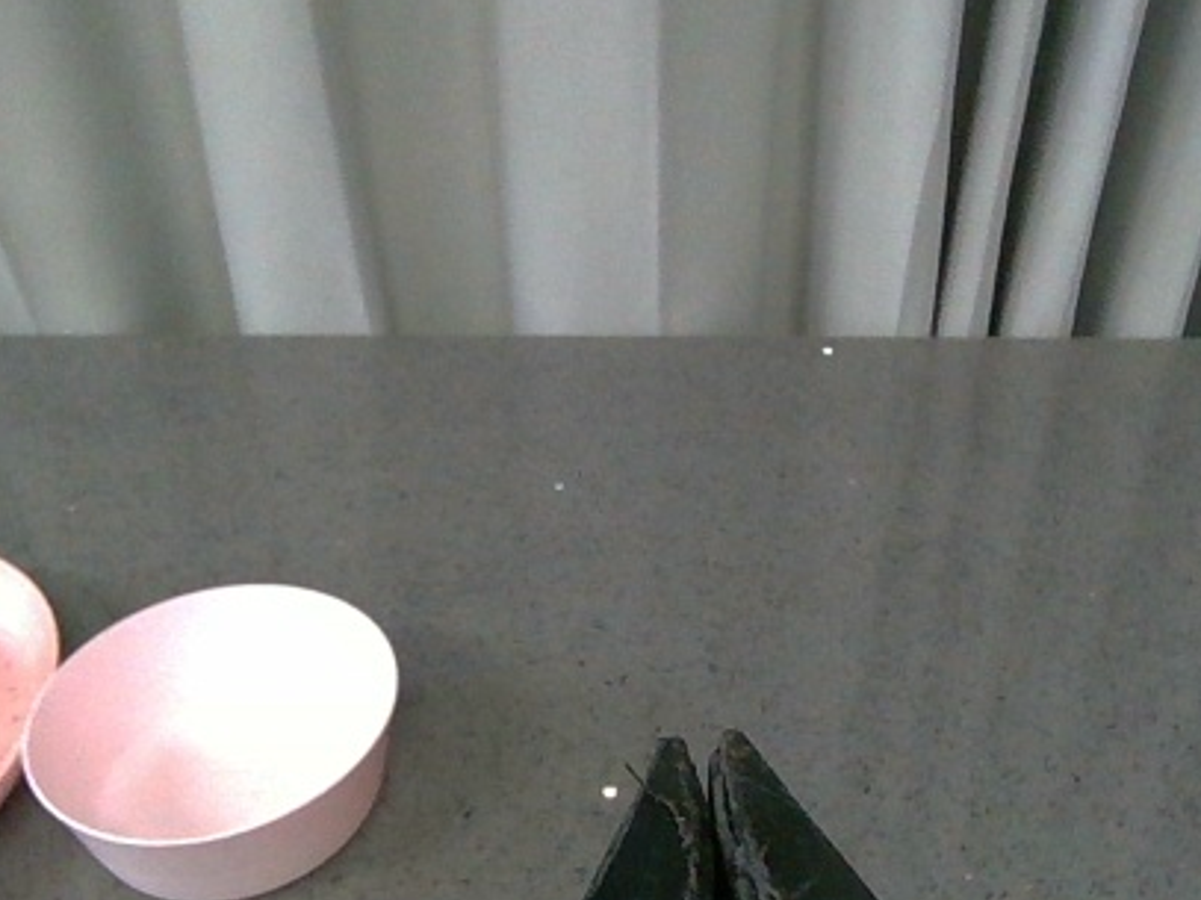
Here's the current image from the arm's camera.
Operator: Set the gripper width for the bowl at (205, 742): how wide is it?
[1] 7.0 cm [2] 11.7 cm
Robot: [2] 11.7 cm
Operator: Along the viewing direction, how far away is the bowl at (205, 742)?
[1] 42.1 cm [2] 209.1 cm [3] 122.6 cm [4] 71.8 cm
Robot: [1] 42.1 cm
